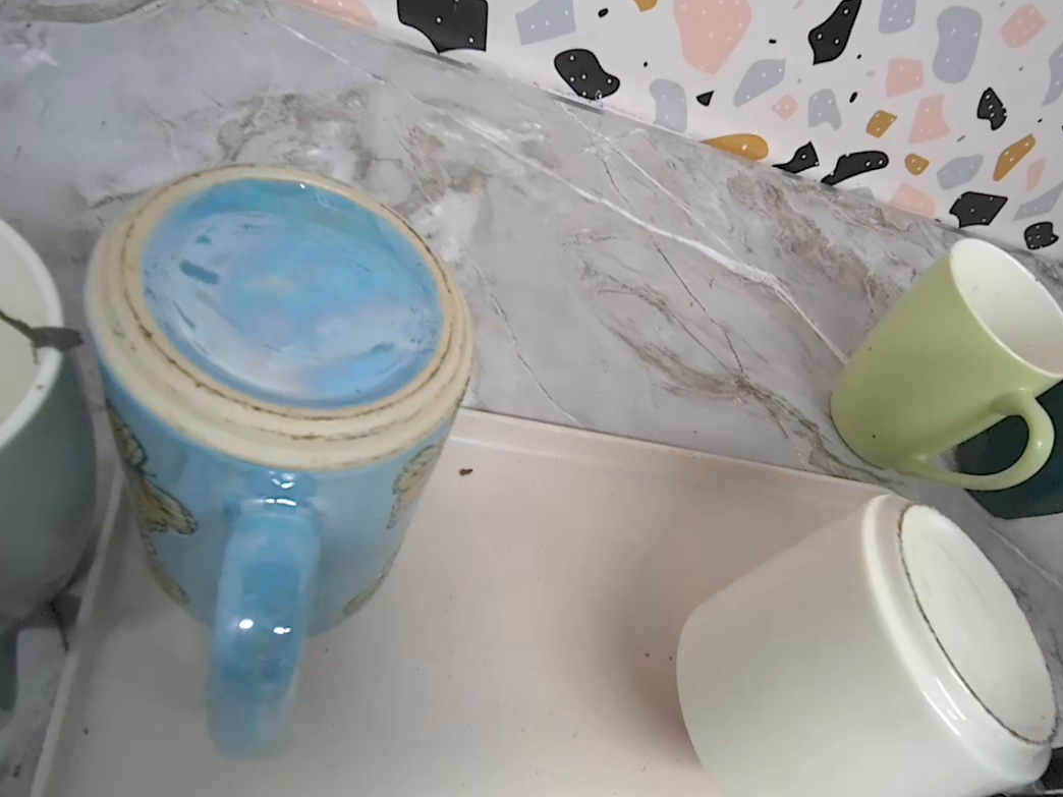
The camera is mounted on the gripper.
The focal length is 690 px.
1. Copying the photo's arrangement of the green mug located at (972, 346) and the handle located at (267, 583) onto a shelf, which side would the green mug located at (972, 346) occupy, left or right?
right
2. If you cut the photo vertically between the handle located at (267, 583) and the green mug located at (972, 346), would the green mug located at (972, 346) be on the left-hand piece?
no
3. If the green mug located at (972, 346) and the handle located at (267, 583) were moved into a crowded drawer, which would need the larger clear patch, the handle located at (267, 583) or the green mug located at (972, 346)?
the green mug
4. If a camera held a short fixed distance away must tile images to capture a whole object, which of the green mug located at (972, 346) or the handle located at (267, 583) would need fewer tiles?
the handle
